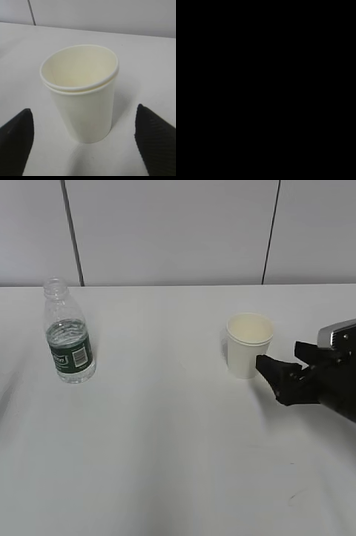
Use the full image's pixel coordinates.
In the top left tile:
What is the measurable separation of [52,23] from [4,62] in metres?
0.203

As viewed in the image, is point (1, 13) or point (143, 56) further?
point (1, 13)

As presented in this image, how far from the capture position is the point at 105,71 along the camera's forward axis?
0.197 meters

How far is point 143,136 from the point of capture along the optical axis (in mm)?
109

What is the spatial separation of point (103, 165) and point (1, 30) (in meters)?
0.495

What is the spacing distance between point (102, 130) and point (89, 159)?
0.102 feet

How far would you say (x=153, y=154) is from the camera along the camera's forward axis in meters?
0.097

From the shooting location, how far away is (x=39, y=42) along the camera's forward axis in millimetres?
423

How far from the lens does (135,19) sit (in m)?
0.399

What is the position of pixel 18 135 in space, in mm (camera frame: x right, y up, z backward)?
(-37, -25, -96)

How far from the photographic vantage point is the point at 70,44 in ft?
1.310

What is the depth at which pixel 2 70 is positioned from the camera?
34.3 cm

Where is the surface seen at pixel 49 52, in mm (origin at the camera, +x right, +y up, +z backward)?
(-81, 74, -377)

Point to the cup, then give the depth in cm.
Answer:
(80, 92), 14.3 cm

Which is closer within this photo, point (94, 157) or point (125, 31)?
point (94, 157)

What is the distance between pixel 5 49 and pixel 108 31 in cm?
25.2

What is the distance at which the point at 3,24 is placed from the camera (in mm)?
560
